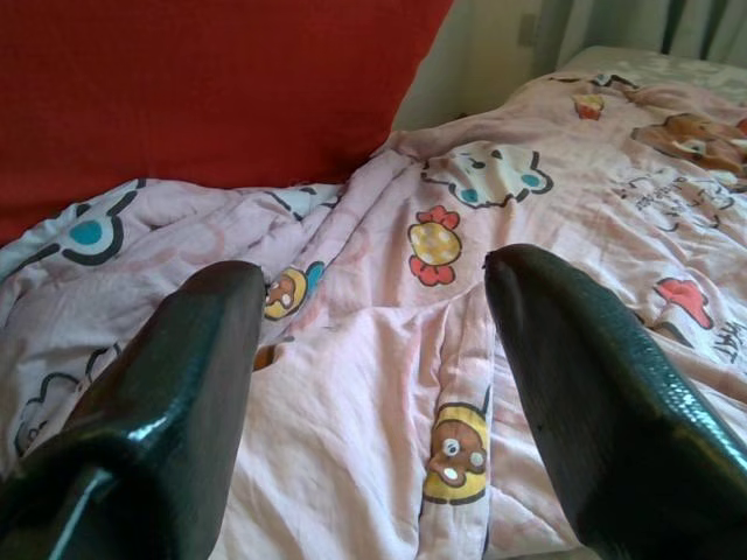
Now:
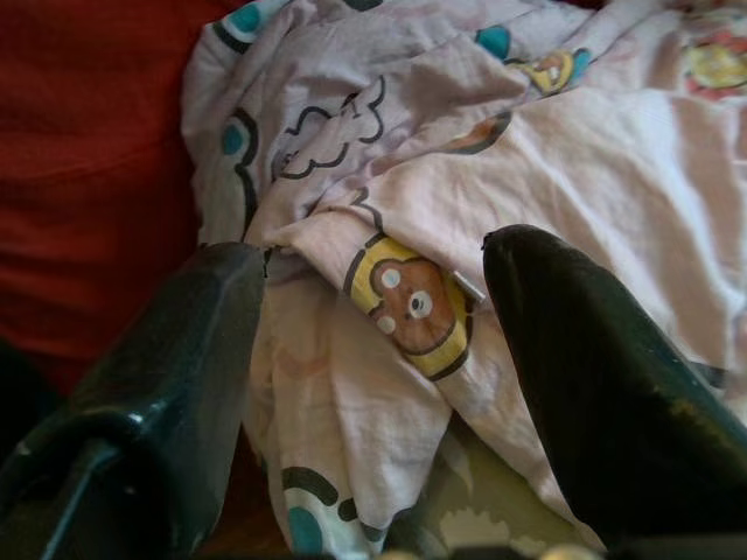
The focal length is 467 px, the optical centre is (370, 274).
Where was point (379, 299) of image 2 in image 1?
out of view
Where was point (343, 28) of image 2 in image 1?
[74, 295]
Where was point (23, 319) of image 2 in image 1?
out of view
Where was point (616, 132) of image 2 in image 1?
[312, 402]
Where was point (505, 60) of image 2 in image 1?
hidden
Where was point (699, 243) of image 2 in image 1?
[374, 509]
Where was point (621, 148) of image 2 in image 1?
[314, 422]
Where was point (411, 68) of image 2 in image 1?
hidden
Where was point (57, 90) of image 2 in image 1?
out of view
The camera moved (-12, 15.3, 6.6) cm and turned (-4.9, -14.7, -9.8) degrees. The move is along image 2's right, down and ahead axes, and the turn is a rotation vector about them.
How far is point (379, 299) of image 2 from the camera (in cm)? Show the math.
Match in image 1: out of view, so can't triangulate
Depth ≈ 23.8 cm
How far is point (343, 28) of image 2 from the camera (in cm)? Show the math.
Match in image 1: (74, 295)
Lens distortion: small
Without the rotation = (74, 295) rotated by (4.9, 14.7, 9.8) degrees = (224, 219)
Shift in y = 219 - 28 = 191 px
Pixels from centre = 219 - 274 = -55 px
Depth = (focal length · move down - pixels from centre · move ahead) / shift = (467 · 15.3 - (-55) · 6.6) / 191 = (7145.1 - (-363)) / 191 = 7508.1 / 191 = 39.3 cm
